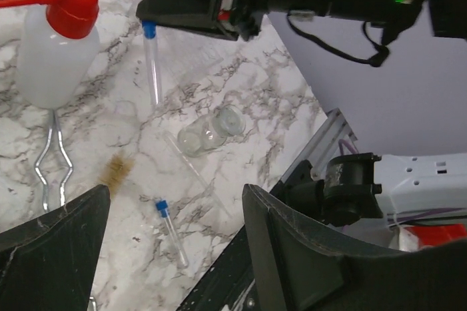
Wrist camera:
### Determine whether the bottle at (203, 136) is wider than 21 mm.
Yes.

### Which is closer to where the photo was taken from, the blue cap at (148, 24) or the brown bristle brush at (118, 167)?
The blue cap.

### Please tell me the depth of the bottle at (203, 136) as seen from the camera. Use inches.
13.8 in.

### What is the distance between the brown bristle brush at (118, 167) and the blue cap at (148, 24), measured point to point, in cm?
15.4 cm.

